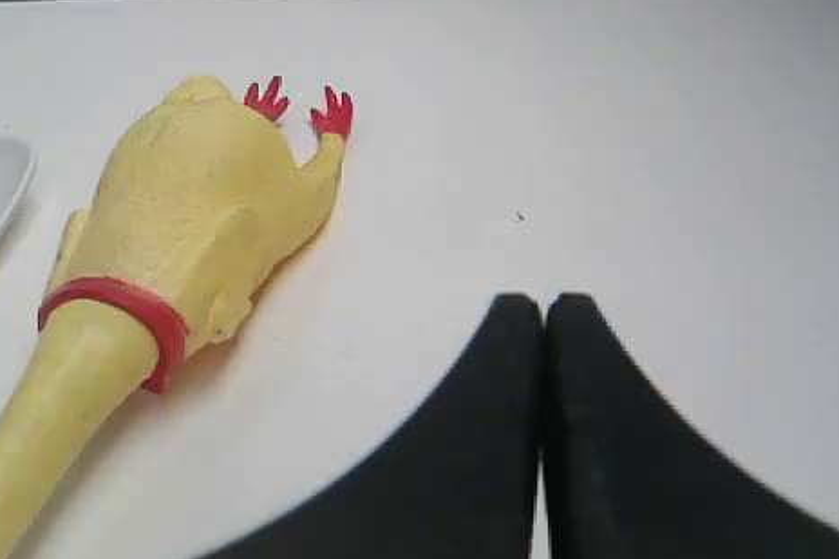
**What's the distance from the claw tips to the chicken? No need to be exact.**
approx 268 millimeters

